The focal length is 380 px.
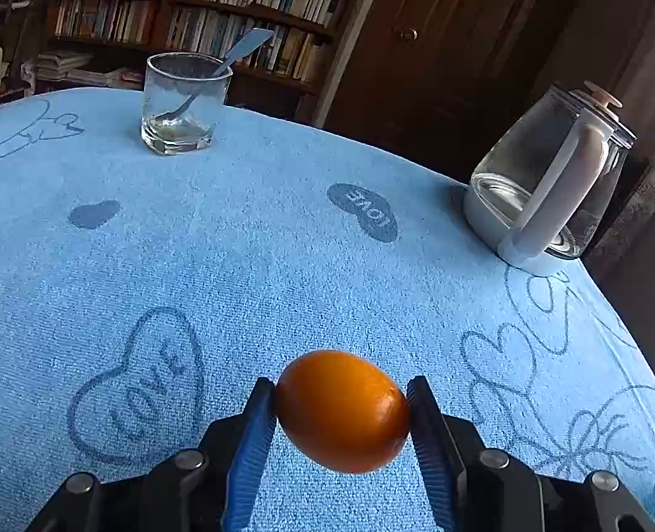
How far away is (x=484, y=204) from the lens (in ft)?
1.172

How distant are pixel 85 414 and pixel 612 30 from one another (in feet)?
5.319

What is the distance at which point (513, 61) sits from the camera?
1.391 m

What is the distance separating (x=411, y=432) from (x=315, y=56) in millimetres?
1604

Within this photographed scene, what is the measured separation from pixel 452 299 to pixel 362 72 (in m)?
1.595

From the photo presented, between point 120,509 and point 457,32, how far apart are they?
1829 millimetres

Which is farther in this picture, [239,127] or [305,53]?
[305,53]

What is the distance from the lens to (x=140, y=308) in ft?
0.561

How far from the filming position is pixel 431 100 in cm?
159.4

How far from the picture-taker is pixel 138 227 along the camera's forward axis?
0.690 ft

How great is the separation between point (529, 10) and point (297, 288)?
5.865ft

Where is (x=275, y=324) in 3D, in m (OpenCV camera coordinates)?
(-0.027, 0.030, 0.195)

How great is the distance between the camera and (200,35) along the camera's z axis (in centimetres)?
139.8

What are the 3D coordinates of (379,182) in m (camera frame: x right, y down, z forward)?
(0.051, -0.084, 0.372)

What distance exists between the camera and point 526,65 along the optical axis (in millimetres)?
1370

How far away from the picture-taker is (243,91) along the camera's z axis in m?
1.572

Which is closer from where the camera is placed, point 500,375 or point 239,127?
point 500,375

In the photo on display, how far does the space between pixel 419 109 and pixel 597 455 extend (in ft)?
5.540

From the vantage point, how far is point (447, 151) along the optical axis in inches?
67.37

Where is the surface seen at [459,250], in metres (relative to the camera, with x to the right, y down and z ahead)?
(0.118, -0.015, 0.327)

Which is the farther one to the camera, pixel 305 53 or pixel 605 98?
pixel 305 53

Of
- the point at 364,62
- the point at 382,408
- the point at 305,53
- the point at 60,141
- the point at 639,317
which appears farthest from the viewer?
the point at 364,62

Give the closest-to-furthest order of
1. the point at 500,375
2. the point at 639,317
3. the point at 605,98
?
the point at 500,375 < the point at 605,98 < the point at 639,317
